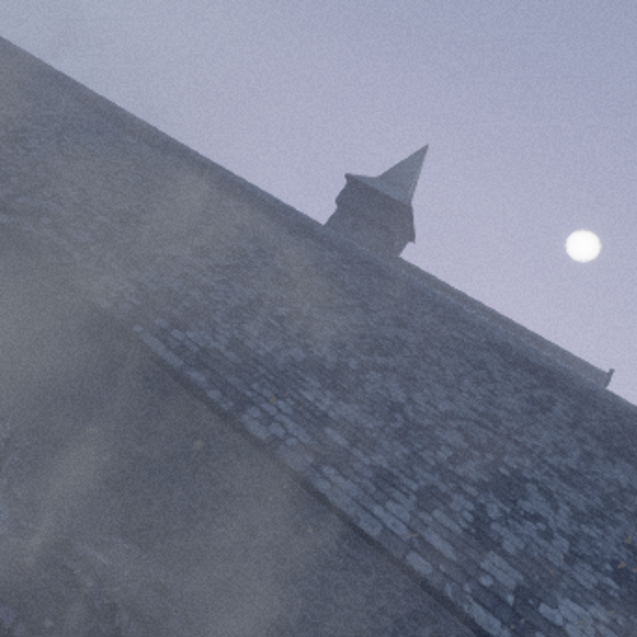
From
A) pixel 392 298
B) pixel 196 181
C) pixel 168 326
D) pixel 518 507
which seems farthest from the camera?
pixel 196 181

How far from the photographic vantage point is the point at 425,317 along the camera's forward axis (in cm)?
1777

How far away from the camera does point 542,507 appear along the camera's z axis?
42.6 ft

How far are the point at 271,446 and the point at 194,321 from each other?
3.85 m

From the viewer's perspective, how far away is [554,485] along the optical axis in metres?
13.6

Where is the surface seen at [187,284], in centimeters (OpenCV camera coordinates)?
(-341, -98, 1539)

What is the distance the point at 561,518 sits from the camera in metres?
12.9

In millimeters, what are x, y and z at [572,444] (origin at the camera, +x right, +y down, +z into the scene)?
(5918, 2775, 14891)

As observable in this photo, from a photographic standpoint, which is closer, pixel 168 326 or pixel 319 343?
pixel 168 326

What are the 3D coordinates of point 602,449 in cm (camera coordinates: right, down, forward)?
(667, 292, 1506)

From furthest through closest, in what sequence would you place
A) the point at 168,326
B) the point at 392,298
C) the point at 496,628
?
the point at 392,298 > the point at 168,326 > the point at 496,628

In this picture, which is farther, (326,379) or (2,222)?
(2,222)

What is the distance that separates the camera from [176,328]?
547 inches

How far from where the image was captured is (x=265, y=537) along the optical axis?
11.7 m

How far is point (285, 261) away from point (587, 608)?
35.7ft

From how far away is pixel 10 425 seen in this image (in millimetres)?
11595

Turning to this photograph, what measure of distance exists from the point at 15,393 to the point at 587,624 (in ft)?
38.0

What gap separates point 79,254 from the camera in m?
15.0

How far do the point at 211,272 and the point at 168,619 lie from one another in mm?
9224

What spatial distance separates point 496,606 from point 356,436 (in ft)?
12.2

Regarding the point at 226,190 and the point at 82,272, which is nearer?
the point at 82,272

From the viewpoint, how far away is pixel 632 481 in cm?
1447

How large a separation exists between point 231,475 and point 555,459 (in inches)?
287
